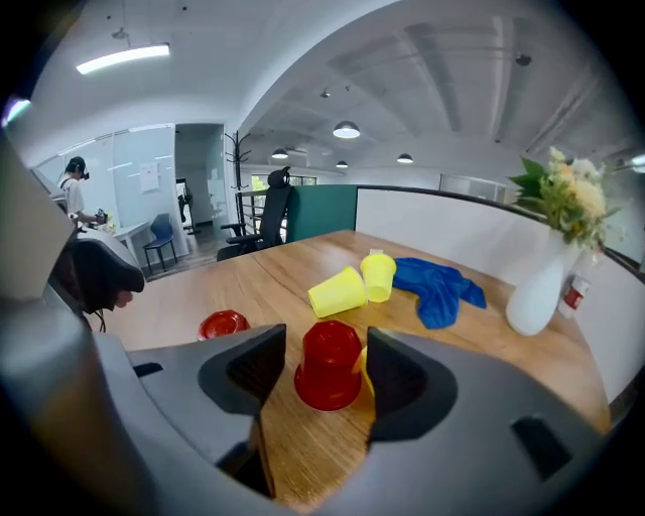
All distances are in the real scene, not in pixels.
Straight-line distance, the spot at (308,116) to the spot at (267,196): 145.7 in.
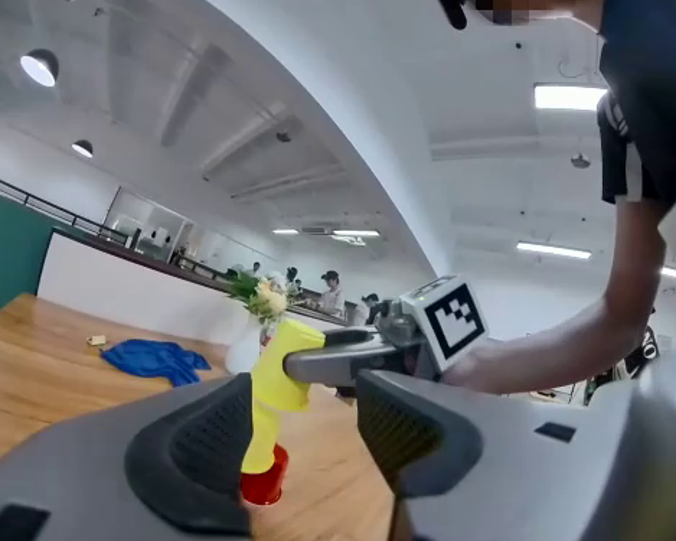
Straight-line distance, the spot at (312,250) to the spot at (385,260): 76.9 in.
